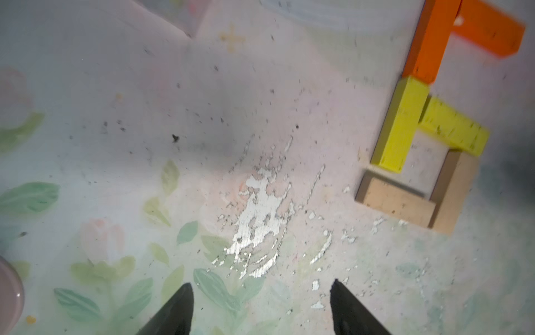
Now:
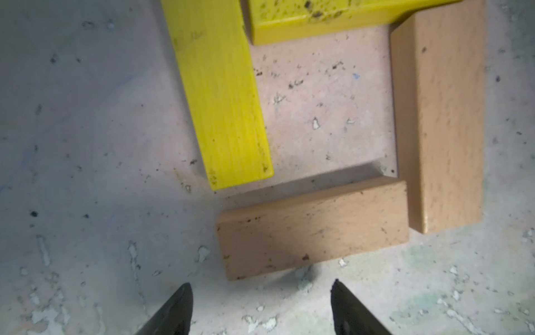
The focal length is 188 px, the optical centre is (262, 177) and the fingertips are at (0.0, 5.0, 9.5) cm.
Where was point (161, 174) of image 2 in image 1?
[353, 146]
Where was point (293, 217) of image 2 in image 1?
[397, 193]
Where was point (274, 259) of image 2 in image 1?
[383, 205]
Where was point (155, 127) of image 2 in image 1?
[363, 128]
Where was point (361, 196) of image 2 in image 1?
[421, 200]
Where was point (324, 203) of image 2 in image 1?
[409, 194]
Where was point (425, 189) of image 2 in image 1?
[439, 211]
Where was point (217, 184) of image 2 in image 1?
[382, 163]
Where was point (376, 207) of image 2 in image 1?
[423, 207]
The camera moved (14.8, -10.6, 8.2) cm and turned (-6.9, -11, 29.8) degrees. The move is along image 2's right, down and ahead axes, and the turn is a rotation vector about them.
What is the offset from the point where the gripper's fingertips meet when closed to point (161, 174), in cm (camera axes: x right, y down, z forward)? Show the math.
In image 1: (353, 146)
Lens distortion: small
Without the rotation = (353, 146) rotated by (6.9, 11, -29.8) degrees = (367, 60)
Disparity in x = 367 - 161 = 206 px
Pixels from centre = 367 - 262 = 105 px
Depth = (focal length * move right - pixels from centre * move ahead) / disparity = (188 * 14.8 - 105 * 8.2) / 206 = (2782.4 - 861) / 206 = 1921.4 / 206 = 9.3 cm
Right of the camera = (x - centre x) * depth / focal length = (161 - 262) * 9.3 / 188 = -5.0 cm
Down from the camera = (y - centre y) * depth / focal length = (174 - 177) * 9.3 / 188 = -0.1 cm
From the fingertips = (right, down, depth) - fingertips = (-5.0, -0.1, 9.3) - (0.0, 5.0, 9.5) = (-5.0, -5.1, -0.2) cm
Between the fingers? no
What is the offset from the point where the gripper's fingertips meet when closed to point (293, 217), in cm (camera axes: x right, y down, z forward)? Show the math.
In image 1: (397, 193)
Lens distortion: small
Without the rotation = (397, 193) rotated by (6.9, 11, -29.8) degrees = (445, 78)
Disparity in x = 445 - 293 = 152 px
Pixels from centre = 445 - 262 = 183 px
Depth = (focal length * move right - pixels from centre * move ahead) / disparity = (188 * 14.8 - 183 * 8.2) / 152 = (2782.4 - 1500.6) / 152 = 1281.8 / 152 = 8.4 cm
Right of the camera = (x - centre x) * depth / focal length = (293 - 262) * 8.4 / 188 = 1.4 cm
Down from the camera = (y - centre y) * depth / focal length = (217 - 177) * 8.4 / 188 = 1.8 cm
From the fingertips = (right, down, depth) - fingertips = (1.4, 1.8, 8.4) - (0.0, 5.0, 9.5) = (1.4, -3.2, -1.1) cm
Between the fingers? no
